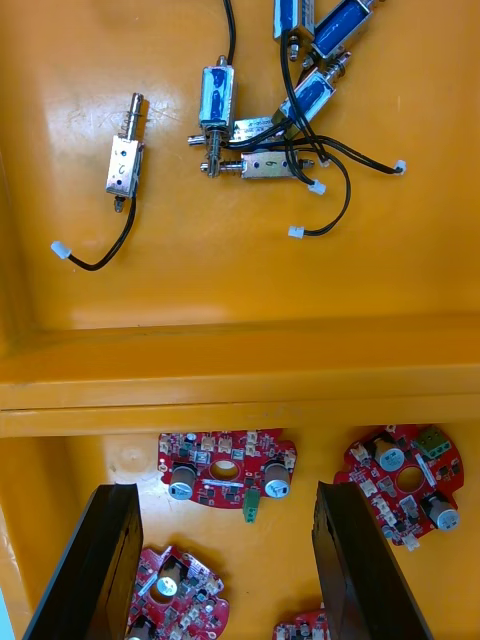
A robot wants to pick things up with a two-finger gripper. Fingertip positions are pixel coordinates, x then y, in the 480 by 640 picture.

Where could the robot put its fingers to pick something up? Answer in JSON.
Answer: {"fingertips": [[92, 176], [155, 203]]}

